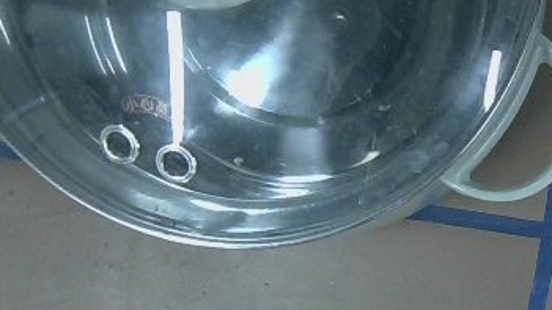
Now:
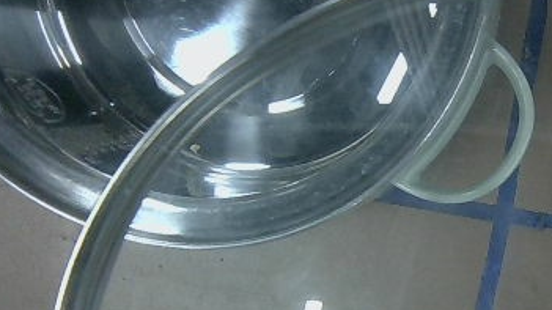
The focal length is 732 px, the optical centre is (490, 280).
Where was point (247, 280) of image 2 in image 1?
[292, 304]
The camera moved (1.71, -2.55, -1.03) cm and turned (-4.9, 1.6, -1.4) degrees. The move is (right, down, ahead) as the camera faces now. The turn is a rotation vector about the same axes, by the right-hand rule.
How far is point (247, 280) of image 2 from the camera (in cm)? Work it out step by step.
Same point in image 1: (292, 304)
Lens distortion: small
With the camera's turn undone = (292, 304) rotated by (4.9, -1.6, 1.4) degrees = (270, 236)
Disparity in y = 236 - 280 = -44 px
Pixels from centre = 236 - 280 = -44 px
Depth = (focal length × move down - pixels from centre × move ahead) / disparity = (732 × (-2.55) - (-44) × (-1.03)) / (-44) = (-1866.6 - 45.32) / (-44) = -1911.92 / (-44) = 43.5 cm
